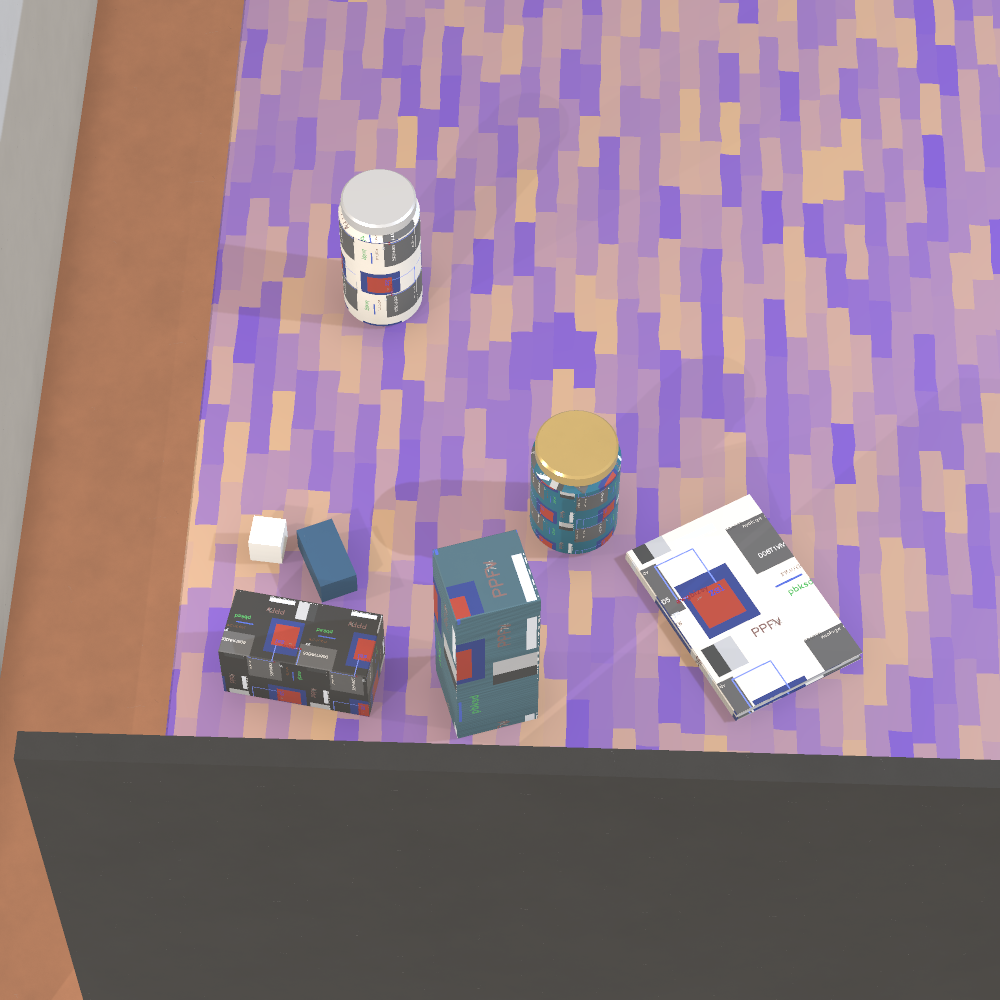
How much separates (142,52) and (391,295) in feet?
3.81

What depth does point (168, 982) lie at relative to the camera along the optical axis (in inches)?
83.83

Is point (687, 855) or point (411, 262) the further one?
point (411, 262)

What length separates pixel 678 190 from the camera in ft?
9.34

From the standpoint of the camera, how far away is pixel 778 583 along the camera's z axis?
258.8 cm

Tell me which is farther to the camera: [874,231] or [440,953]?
[874,231]

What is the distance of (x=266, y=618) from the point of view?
8.195 feet

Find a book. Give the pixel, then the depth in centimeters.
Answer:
(743,606), 257.5 centimeters

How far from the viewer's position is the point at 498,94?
2.91 m

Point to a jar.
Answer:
(380, 247)

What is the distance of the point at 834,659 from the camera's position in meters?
2.55

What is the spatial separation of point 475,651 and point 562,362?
16.83 inches

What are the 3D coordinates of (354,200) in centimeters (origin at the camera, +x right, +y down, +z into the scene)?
(-13.2, -27.1, 264.3)

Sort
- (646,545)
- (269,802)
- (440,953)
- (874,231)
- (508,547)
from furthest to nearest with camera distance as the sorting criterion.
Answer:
(874,231)
(646,545)
(508,547)
(440,953)
(269,802)

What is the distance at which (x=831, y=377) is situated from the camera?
272.5 cm

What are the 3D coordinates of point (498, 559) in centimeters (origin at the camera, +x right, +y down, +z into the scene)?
(-0.1, 4.8, 237.9)

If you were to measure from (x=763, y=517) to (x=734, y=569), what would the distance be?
0.203 ft

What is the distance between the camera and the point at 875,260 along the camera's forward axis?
2.80 meters

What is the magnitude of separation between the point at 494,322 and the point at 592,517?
0.918ft
